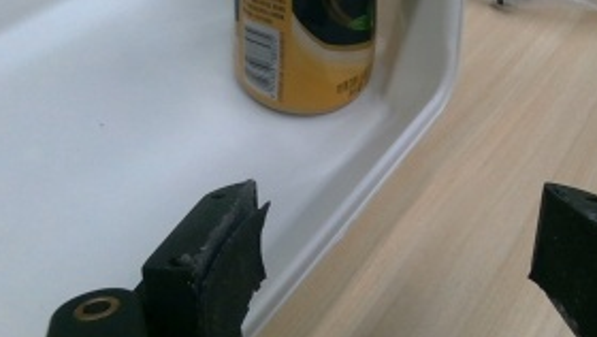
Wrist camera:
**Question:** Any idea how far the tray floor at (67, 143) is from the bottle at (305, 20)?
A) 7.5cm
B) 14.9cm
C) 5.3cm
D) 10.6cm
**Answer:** D

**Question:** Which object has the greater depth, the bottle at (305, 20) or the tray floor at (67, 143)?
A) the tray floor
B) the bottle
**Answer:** A

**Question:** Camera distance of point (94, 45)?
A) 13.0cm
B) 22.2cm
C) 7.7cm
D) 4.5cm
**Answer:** B

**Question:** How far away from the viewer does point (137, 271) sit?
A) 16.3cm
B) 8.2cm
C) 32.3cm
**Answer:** A

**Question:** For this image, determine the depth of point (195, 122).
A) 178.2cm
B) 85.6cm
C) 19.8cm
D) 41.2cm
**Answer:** C

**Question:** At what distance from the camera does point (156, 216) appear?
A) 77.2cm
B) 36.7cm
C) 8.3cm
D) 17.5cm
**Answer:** D

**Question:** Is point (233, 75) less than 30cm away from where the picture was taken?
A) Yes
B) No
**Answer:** A

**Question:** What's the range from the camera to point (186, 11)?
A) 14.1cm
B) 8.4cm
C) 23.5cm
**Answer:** C

